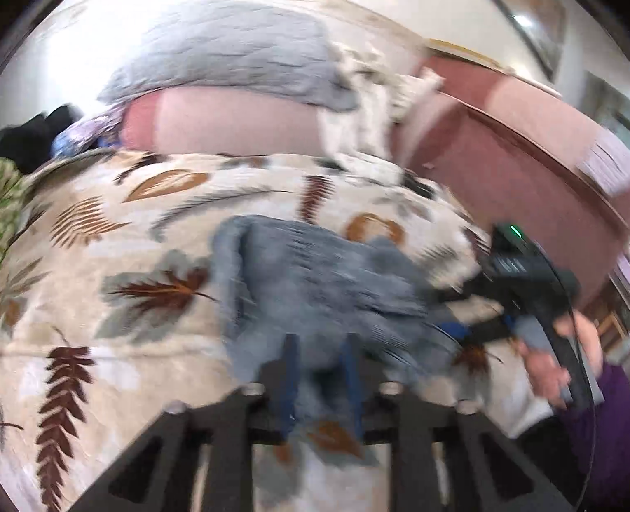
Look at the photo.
**Question:** What distance separates the spot at pixel column 165, row 327 from the camera (cm)? Just the number.
**Answer:** 20.5

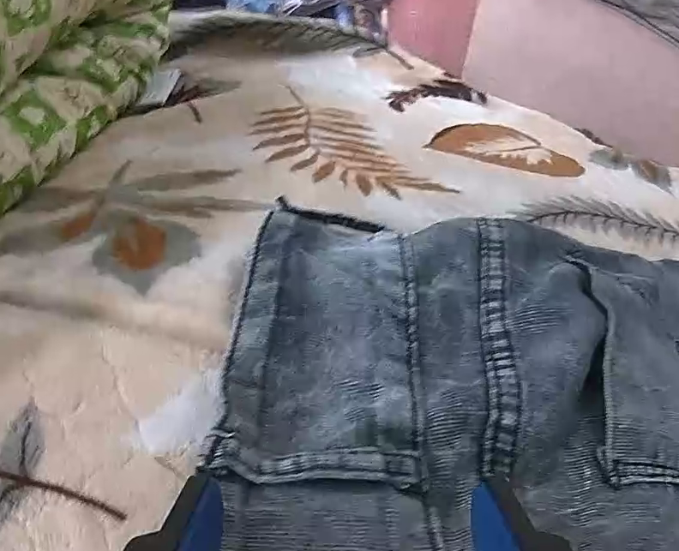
**Question:** What distance separates the spot at pixel column 309, row 166 from the camera (cm)? Just the number.
**Answer:** 35.8

